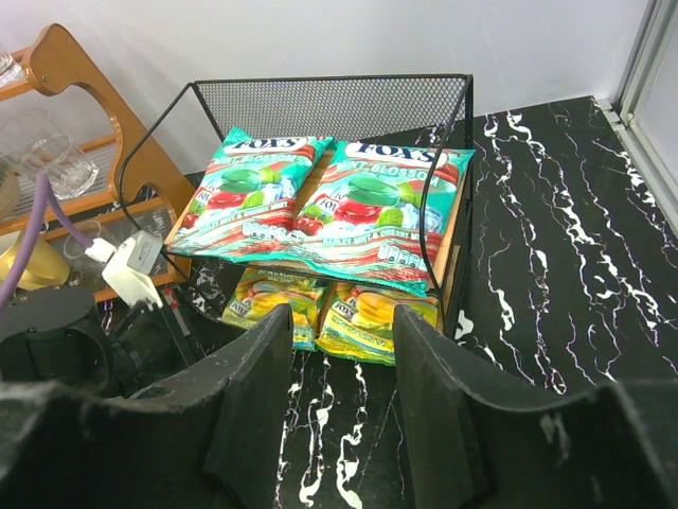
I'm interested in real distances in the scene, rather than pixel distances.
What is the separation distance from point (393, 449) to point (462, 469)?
393 millimetres

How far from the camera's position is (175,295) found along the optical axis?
0.40m

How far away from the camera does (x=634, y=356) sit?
414 millimetres

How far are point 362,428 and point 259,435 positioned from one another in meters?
0.37

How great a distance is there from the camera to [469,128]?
387mm

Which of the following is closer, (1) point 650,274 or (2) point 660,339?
(2) point 660,339

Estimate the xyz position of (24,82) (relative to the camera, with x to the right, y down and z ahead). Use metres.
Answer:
(-0.335, -0.186, 0.432)

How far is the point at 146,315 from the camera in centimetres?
39.2

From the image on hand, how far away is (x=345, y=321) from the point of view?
0.46 metres

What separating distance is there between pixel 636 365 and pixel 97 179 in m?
0.68

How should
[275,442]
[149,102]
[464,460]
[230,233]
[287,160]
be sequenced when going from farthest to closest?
[149,102] > [287,160] > [230,233] > [275,442] > [464,460]

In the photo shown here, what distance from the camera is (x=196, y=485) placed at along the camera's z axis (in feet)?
0.21

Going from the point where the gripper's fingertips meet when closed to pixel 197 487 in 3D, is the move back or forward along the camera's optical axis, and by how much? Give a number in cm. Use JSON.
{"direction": "back", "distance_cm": 8.5}

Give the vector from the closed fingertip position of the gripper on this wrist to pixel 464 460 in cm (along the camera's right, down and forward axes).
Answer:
(2.0, 1.1, -8.7)

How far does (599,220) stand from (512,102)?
9.65 inches

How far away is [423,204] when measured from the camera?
10.06 inches

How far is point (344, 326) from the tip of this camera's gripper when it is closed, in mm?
312

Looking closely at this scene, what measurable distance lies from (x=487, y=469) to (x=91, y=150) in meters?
0.70

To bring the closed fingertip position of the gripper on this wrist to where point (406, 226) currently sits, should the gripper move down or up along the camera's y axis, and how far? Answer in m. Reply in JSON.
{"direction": "up", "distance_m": 0.045}

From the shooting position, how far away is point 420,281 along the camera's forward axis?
1.005ft

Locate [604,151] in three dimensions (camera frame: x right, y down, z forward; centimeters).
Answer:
(36.0, -14.9, 56.6)

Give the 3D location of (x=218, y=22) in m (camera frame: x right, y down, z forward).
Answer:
(-0.163, -0.309, 0.538)

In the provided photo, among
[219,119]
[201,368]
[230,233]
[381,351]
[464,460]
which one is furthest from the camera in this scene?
[219,119]

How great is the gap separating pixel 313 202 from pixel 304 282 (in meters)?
0.16

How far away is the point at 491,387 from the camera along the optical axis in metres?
0.07

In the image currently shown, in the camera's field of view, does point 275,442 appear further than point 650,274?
No

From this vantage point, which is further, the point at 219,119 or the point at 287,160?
the point at 219,119
